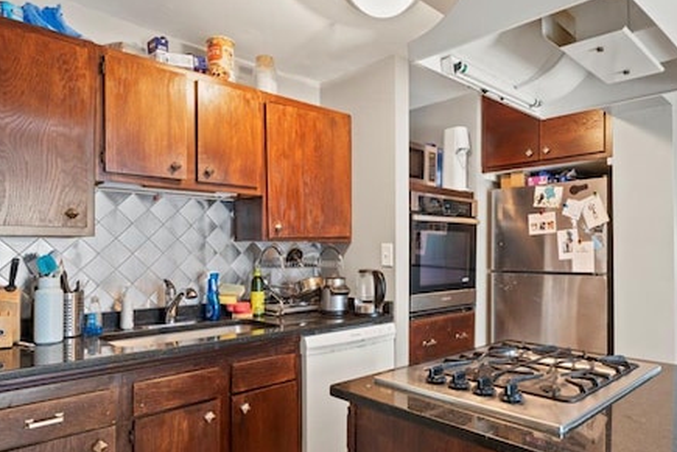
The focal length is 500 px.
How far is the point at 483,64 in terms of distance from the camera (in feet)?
4.36

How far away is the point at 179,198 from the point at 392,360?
140cm

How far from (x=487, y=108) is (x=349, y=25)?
4.43 ft

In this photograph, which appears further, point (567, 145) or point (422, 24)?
point (567, 145)

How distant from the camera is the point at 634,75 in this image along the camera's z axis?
1355 millimetres

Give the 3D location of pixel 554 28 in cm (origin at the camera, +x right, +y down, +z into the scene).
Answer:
(55, -50, 124)

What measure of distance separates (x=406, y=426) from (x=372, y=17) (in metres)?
1.75

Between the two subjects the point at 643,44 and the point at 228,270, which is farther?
the point at 228,270

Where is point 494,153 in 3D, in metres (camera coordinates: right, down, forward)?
(1.03, -0.48, 3.27)

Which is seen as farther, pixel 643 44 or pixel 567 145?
pixel 567 145

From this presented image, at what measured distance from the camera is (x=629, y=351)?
2.61 metres

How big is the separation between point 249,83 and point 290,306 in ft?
4.17

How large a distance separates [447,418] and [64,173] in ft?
5.59

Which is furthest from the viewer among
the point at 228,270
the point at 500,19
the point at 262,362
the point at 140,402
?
the point at 228,270

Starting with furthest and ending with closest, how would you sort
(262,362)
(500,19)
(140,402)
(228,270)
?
(228,270) > (262,362) > (140,402) > (500,19)

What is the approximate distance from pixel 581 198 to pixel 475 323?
1.02 metres

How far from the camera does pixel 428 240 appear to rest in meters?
2.91

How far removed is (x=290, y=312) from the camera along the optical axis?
2842 mm

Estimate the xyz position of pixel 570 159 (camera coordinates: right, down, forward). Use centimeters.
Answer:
(140, -40, 294)

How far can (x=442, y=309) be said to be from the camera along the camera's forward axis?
3003mm

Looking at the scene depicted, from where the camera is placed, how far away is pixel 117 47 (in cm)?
221

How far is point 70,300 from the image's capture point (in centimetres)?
214

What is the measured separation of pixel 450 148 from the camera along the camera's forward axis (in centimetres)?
327
